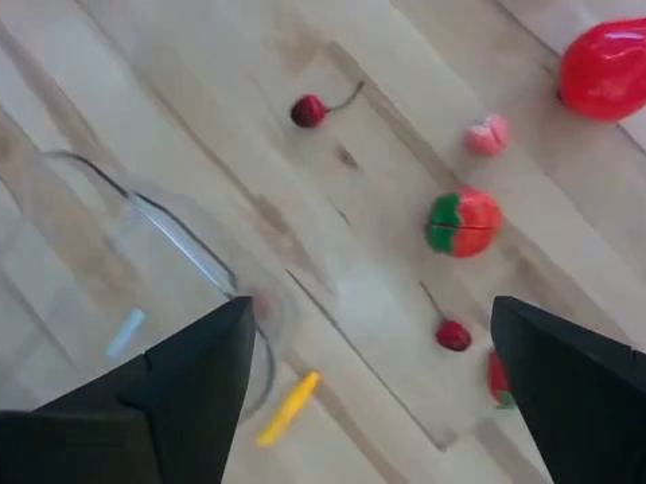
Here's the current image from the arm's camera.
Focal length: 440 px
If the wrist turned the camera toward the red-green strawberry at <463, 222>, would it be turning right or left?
Right
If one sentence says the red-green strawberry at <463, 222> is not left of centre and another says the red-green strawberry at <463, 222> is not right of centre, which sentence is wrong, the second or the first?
The second
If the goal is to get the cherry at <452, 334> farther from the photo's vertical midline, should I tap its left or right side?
Left
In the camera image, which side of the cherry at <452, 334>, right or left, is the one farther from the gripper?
Right
